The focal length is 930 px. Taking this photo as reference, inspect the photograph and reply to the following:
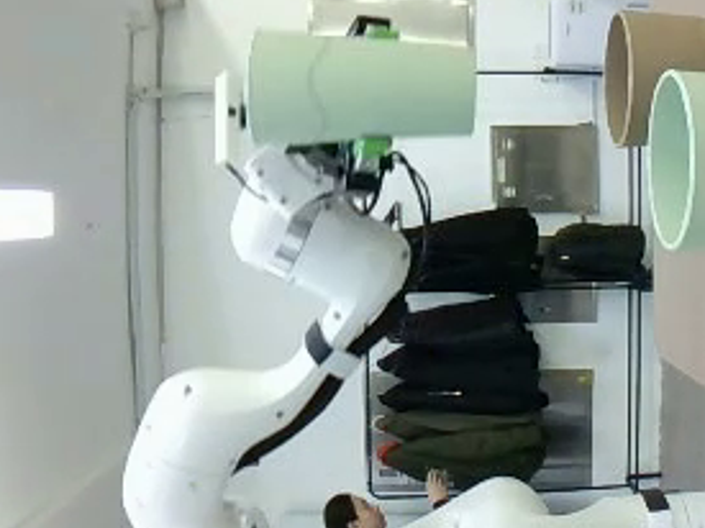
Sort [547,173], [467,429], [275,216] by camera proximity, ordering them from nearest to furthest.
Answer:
[275,216] < [467,429] < [547,173]

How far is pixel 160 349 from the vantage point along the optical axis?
4.76 m

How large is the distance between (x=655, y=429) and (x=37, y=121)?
298.7cm

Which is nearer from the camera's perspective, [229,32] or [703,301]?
[703,301]

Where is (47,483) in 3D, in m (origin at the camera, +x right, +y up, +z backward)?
(-1.184, -0.820, -3.383)

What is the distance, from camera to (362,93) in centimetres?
65.6

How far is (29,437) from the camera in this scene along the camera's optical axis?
3.28m

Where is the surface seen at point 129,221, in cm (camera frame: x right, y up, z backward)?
(-110.1, 20.8, -450.4)

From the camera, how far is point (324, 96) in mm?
654

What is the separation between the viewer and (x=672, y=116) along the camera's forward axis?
44.2cm

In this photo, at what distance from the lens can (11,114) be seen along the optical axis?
127.81 inches

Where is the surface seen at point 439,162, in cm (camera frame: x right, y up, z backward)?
(40.7, 48.0, -438.7)

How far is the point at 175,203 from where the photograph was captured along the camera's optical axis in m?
4.72

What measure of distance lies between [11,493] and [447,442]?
1.75 meters

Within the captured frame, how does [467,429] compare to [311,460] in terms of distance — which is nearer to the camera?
[467,429]

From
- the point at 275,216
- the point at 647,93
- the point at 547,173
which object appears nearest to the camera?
the point at 647,93

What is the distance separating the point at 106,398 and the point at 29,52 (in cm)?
154.7

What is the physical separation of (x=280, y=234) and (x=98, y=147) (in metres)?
3.46

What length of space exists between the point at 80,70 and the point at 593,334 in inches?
100.18

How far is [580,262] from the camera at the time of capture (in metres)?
3.87

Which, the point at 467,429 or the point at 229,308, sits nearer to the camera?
the point at 467,429

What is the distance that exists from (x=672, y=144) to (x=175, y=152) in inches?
173.78

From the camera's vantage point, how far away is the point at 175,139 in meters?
4.70
